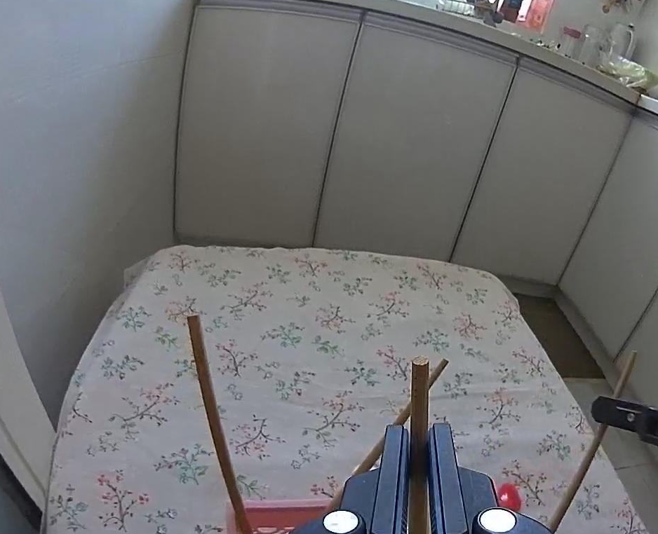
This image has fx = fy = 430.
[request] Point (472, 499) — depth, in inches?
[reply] Estimated at 3.1 in.
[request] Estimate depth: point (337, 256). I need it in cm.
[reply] Point (337, 256) sits about 69.3 cm away.
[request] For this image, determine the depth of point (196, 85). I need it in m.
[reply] That's 0.967 m.
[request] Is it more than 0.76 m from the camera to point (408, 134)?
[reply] yes
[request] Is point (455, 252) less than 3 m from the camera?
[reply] yes
